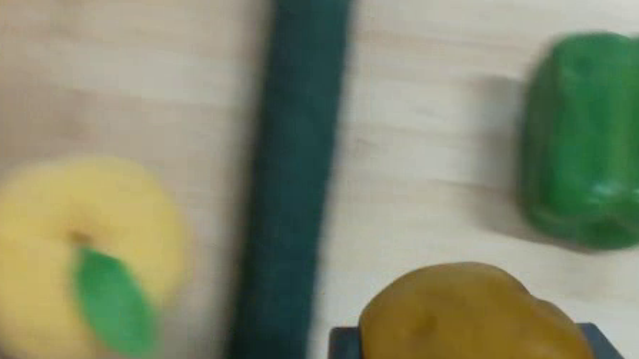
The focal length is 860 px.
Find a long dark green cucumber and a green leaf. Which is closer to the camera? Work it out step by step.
Long dark green cucumber: pixel (303, 77), depth ~ 35.1 cm
Green leaf: pixel (116, 308), depth ~ 28.7 cm
Depths: 28.7 < 35.1
Answer: green leaf
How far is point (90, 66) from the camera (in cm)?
38.3
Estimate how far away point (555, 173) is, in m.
0.329
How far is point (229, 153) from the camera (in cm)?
37.7
